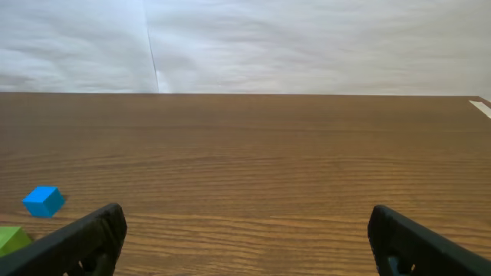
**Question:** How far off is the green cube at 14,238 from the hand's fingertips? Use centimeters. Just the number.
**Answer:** 29.5

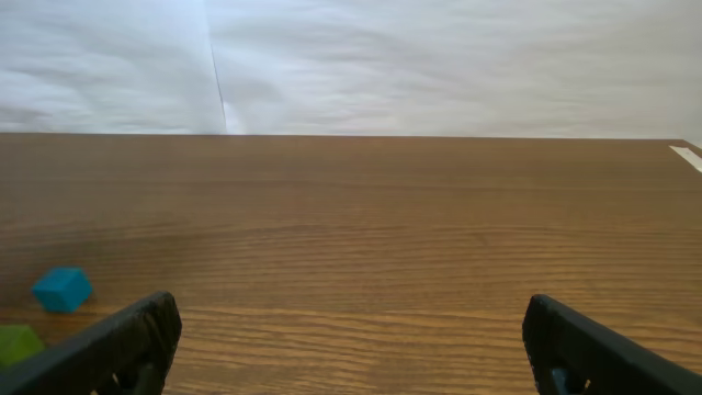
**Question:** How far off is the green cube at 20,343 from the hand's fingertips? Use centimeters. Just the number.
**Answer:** 29.5

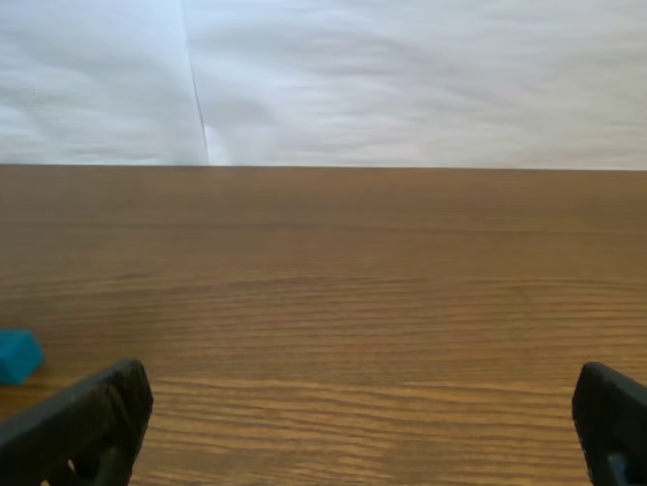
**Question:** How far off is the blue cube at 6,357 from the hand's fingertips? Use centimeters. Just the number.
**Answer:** 31.7

